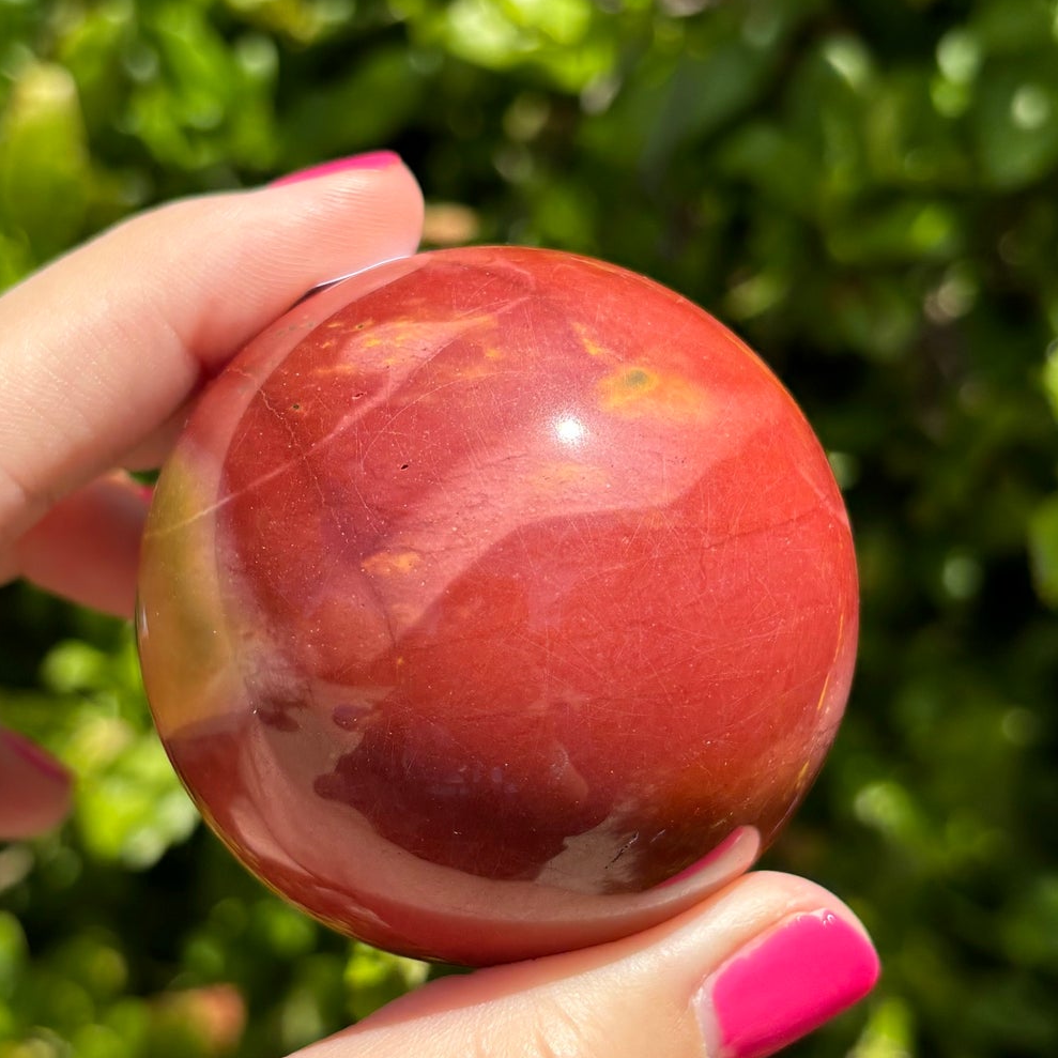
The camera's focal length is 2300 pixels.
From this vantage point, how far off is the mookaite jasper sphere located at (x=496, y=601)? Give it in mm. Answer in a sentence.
The camera is separated from the mookaite jasper sphere located at (x=496, y=601) by 199 mm.
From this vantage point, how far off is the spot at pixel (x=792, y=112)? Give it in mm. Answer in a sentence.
The camera is separated from the spot at pixel (x=792, y=112) by 274 mm.
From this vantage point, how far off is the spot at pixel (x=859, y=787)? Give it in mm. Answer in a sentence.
The camera is separated from the spot at pixel (x=859, y=787) by 298 mm.
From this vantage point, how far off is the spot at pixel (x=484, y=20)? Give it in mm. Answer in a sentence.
The camera is separated from the spot at pixel (x=484, y=20) by 280 mm.
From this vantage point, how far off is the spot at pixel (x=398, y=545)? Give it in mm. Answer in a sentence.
The camera is separated from the spot at pixel (x=398, y=545) by 201 mm.
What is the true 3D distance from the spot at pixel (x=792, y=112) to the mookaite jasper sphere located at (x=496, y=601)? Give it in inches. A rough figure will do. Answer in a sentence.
Between the spot at pixel (x=792, y=112) and the mookaite jasper sphere located at (x=496, y=601), the distance is 4 in.
